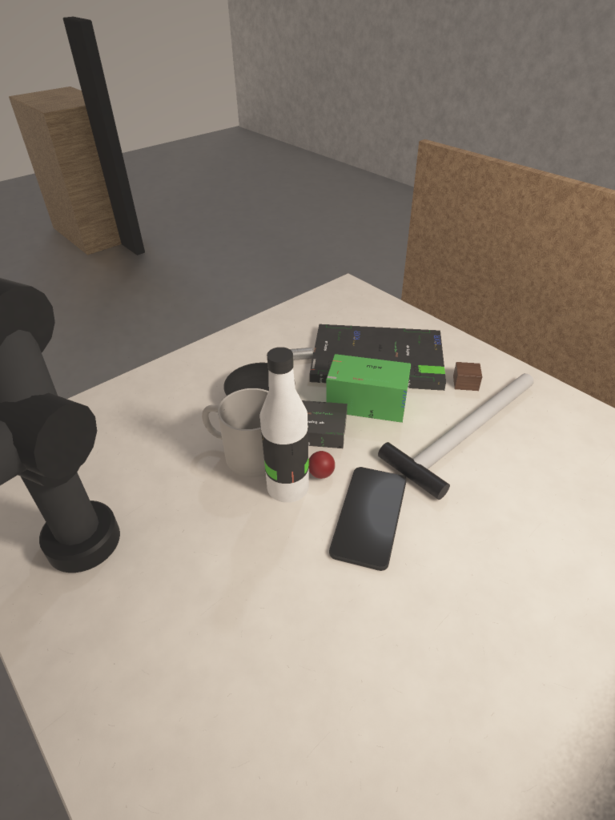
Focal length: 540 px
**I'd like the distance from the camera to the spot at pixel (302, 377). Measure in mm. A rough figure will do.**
955 millimeters

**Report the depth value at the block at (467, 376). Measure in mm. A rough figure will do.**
902 millimeters

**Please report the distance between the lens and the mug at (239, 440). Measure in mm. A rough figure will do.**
736 millimeters

